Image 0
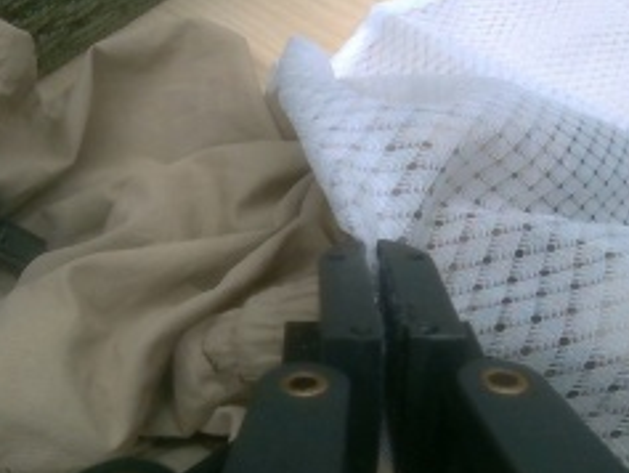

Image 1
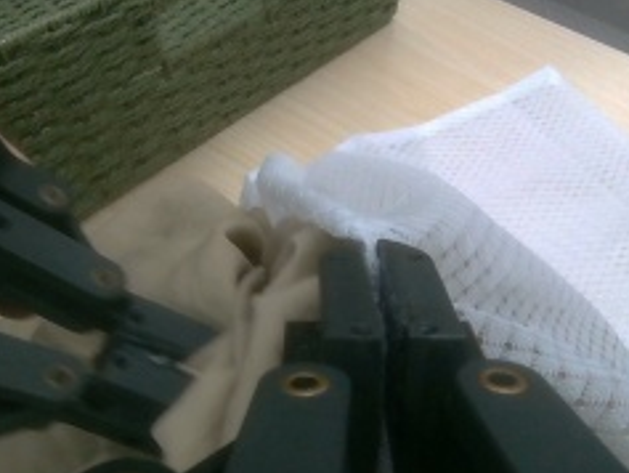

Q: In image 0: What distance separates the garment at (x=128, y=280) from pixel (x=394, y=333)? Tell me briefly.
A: Just about 11 centimeters.
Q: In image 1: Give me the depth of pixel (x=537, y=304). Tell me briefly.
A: Maybe 15 centimeters.
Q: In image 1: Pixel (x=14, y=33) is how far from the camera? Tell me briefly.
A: Roughly 26 centimeters from the viewpoint.
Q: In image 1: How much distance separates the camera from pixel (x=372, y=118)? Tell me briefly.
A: 41 centimeters from the camera.
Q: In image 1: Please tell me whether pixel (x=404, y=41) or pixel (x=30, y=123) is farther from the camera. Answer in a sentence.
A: It's pixel (x=404, y=41).
